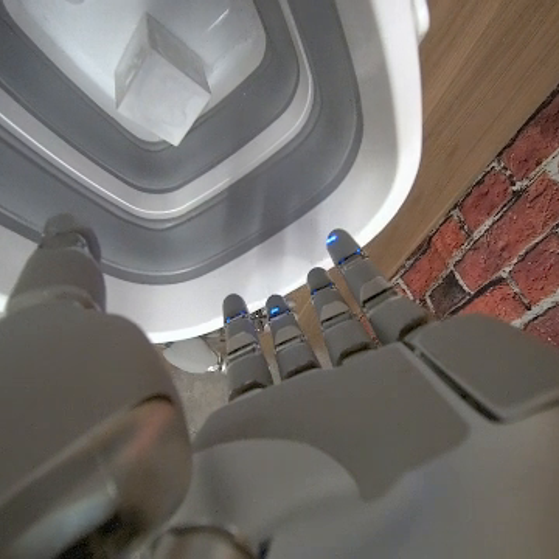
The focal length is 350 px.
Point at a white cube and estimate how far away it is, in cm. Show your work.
Location: (166, 70)
Endpoints: (130, 121), (186, 45)
Size in pixels = √((186 − 130)² + (121 − 45)²) = 94 px
Physical size ≈ 7.1 cm
Depth = focal length × physical size ÷ size in pixels = 350 × 7.1 ÷ 94 = 26.4 cm
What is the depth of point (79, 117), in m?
0.26
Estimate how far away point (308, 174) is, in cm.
25.1
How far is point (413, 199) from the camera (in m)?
0.54
